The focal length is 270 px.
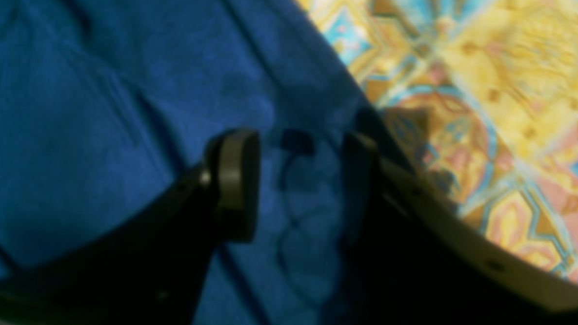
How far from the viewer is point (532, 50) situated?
162mm

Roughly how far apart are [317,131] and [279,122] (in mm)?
26

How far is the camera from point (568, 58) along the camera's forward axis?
0.532 ft

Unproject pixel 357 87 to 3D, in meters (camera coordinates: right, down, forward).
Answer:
(0.044, -0.048, 0.170)

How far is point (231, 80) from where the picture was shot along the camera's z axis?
6.86 inches

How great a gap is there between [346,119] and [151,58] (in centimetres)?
13.1

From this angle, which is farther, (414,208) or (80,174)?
(80,174)

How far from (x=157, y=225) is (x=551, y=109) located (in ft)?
0.76

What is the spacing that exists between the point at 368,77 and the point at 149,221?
5.89 inches

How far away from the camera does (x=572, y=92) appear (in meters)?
0.17

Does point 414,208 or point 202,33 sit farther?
point 202,33

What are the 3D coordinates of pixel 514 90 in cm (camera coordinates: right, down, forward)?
(14.5, -4.6, 16.6)

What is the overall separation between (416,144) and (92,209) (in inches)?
9.10

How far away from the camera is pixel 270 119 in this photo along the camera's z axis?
0.580 feet

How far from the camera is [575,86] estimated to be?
0.17 m

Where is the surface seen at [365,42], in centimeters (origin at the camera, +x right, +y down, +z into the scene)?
(4.8, -7.5, 16.6)

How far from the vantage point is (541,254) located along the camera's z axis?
0.601ft

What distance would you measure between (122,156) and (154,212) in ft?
0.46

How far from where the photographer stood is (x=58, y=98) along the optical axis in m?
0.18

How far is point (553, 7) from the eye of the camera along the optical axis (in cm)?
15.8
